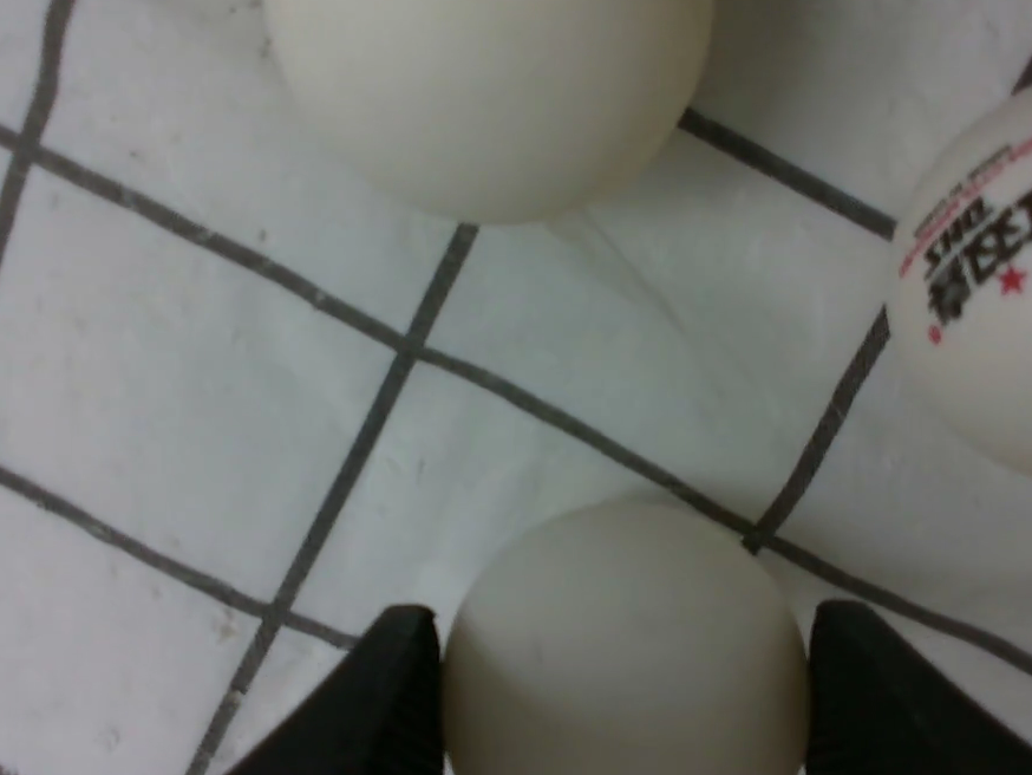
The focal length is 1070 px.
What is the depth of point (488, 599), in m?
0.109
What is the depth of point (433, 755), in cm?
11.0
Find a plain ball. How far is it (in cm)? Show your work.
Position in the image: (492, 79)
Endpoints: (294, 93), (692, 93)
Span in pixels = 692 − 294 = 398 px
Physical span ≈ 3.6 cm
Distance = focal length × physical span ÷ span in pixels = 1070 × 3.6 ÷ 398 = 9.7 cm
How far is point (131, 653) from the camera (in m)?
0.139
